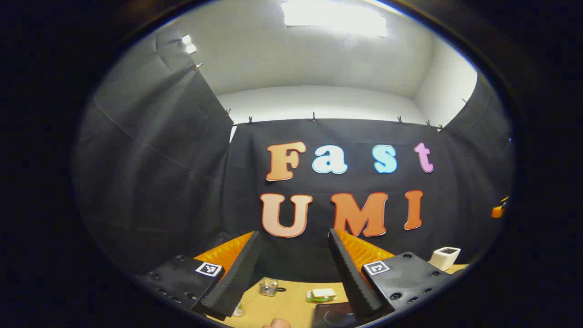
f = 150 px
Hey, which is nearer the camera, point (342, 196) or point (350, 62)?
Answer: point (342, 196)
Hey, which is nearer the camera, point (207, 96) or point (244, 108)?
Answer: point (207, 96)
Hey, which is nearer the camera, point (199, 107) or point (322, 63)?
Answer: point (199, 107)
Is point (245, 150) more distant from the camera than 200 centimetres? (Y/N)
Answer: N
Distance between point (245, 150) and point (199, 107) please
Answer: approximately 50.7 centimetres
